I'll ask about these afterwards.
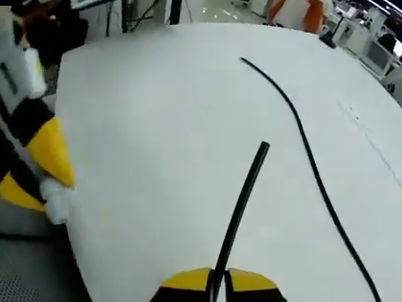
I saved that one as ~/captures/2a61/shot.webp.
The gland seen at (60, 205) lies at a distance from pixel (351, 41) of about 212.1 inches.
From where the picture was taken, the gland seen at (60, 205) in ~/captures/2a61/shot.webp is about 4.2 inches away.
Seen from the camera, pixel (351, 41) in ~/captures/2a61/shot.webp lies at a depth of 126.7 inches.
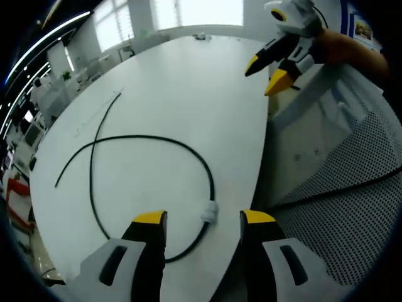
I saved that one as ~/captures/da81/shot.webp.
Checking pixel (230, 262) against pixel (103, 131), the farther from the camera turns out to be pixel (103, 131).
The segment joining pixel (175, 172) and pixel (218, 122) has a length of 5.7 inches.
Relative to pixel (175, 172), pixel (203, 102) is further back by 4.2 inches.
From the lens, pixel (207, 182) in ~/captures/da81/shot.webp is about 8.5 inches away.
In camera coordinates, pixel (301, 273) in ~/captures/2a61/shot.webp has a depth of 7.0 inches.
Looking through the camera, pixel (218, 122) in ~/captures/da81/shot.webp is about 11.5 inches away.
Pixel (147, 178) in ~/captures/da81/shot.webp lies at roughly 8.9 inches from the camera.
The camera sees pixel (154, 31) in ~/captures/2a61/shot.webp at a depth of 19.3 inches.
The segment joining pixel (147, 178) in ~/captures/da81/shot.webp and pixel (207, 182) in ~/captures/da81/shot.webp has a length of 4.4 inches.
